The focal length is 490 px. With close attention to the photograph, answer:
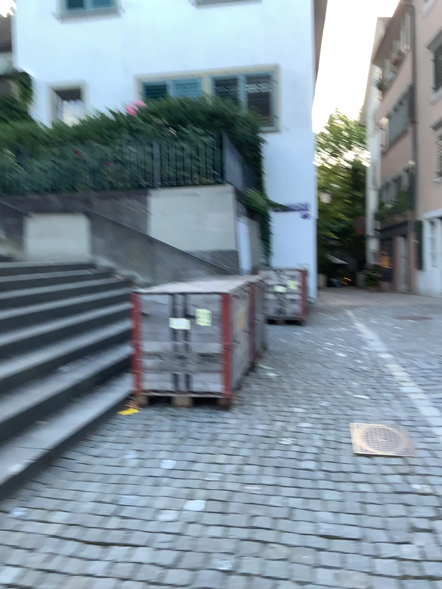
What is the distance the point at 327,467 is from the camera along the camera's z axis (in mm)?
2811

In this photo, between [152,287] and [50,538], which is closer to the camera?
[50,538]

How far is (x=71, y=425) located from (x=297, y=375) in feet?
7.38

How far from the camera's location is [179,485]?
261 cm

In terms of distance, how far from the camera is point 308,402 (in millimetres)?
3924

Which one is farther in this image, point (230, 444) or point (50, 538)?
point (230, 444)

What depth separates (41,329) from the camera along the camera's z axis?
4.64 meters

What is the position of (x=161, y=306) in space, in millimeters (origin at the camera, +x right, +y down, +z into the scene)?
(-467, 143, 3873)

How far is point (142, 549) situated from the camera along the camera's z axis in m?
2.06

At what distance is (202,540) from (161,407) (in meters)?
1.81

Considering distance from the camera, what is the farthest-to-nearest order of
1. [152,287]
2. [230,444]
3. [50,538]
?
[152,287] → [230,444] → [50,538]

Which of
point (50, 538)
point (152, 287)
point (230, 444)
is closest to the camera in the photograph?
point (50, 538)

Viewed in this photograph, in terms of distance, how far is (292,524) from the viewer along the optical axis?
225 centimetres

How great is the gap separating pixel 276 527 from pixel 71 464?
4.23ft

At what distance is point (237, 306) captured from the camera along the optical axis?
4.06 metres

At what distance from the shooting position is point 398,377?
4516mm

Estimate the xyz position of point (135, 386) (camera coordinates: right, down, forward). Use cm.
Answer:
(-68, 80, 396)

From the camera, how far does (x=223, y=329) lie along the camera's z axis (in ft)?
12.5

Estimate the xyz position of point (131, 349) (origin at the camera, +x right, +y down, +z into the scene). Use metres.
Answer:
(-0.72, 0.50, 3.95)

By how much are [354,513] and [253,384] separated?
2139mm

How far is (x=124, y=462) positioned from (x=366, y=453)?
4.78 ft

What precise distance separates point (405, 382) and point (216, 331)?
1.85 metres
